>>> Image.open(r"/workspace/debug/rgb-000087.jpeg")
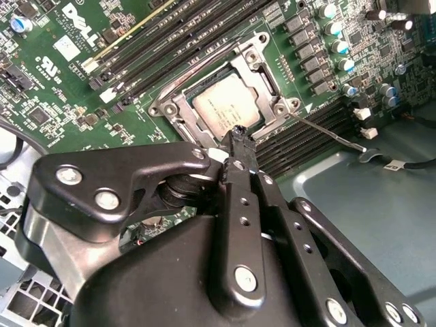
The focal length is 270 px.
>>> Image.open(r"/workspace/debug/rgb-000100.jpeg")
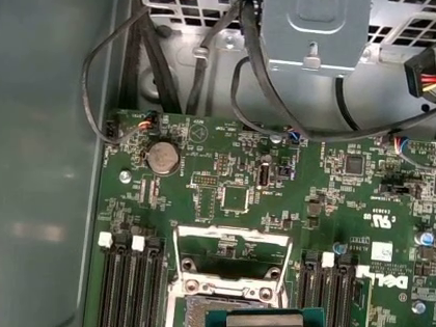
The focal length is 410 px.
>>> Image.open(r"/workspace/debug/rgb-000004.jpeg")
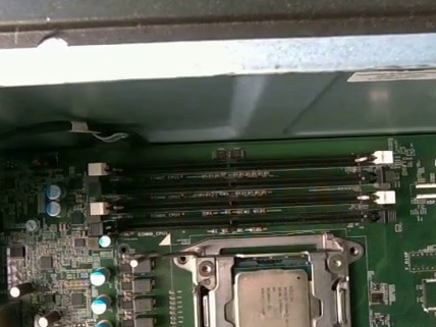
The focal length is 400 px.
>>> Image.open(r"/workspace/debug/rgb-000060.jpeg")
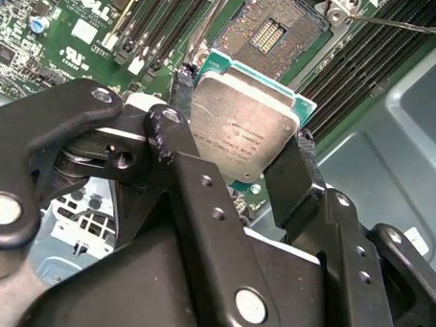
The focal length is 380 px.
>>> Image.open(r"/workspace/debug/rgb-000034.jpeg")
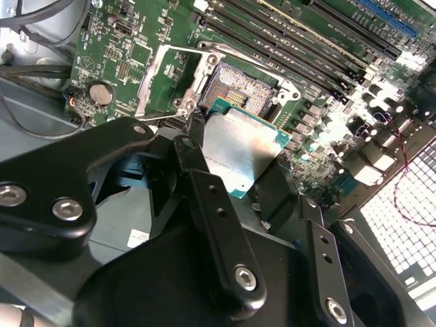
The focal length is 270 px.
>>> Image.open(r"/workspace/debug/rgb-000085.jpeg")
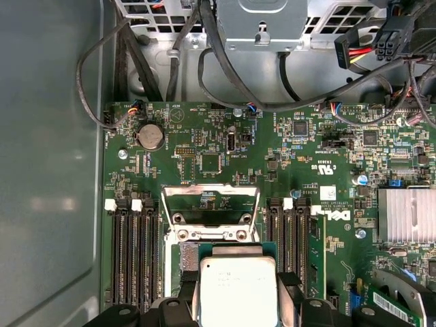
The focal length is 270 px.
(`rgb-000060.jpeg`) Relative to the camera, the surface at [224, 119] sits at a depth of 14.4 centimetres.
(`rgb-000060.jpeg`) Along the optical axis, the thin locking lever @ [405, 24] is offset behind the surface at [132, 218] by 12.3 centimetres.
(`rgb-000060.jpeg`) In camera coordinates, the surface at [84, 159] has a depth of 10.5 centimetres.
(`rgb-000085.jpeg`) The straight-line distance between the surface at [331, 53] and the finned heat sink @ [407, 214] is 15.0 centimetres.
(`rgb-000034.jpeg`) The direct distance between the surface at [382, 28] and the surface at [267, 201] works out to 18.3 centimetres.
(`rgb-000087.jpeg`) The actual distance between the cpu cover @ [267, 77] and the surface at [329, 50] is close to 4.9 centimetres.
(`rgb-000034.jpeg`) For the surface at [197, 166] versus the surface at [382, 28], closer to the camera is the surface at [197, 166].
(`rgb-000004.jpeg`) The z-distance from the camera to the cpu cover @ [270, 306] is 20.8 centimetres.
